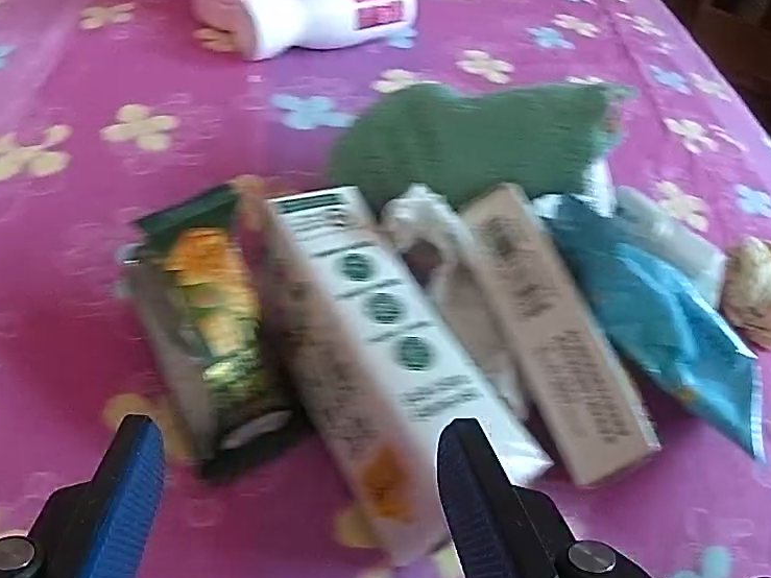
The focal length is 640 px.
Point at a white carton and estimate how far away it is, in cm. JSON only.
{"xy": [380, 372], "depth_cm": 17.2}
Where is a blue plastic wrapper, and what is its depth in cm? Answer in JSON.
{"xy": [641, 297], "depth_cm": 18.6}
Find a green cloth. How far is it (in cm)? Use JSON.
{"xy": [543, 137], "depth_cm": 20.9}
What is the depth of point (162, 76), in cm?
34.4
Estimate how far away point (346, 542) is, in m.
0.189
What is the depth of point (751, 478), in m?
0.216
